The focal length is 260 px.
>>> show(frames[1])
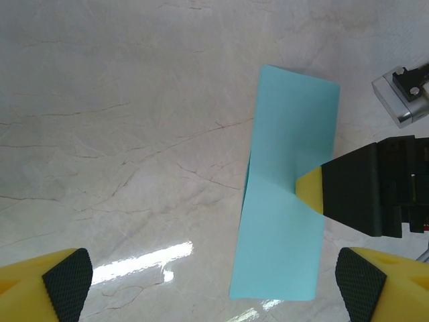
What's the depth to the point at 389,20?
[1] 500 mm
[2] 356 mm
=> [2]
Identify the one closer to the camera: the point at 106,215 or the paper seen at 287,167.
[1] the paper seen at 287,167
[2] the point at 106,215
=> [2]
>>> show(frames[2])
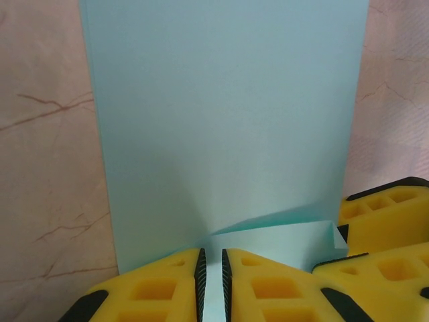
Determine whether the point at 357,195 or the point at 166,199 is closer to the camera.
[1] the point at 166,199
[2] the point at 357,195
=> [1]
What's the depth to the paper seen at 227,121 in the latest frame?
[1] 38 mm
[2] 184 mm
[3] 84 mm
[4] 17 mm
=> [3]
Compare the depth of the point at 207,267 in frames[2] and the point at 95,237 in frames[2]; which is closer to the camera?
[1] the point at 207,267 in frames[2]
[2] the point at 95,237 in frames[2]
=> [2]
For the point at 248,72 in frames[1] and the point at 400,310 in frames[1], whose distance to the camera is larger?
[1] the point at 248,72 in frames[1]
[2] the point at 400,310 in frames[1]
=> [1]
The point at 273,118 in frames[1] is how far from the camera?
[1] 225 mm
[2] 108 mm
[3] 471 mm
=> [1]
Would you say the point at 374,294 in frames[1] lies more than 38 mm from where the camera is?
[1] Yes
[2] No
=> [1]
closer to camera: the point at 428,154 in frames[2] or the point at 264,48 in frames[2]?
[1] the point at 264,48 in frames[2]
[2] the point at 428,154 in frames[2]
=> [1]
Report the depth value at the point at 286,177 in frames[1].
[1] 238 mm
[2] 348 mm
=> [1]
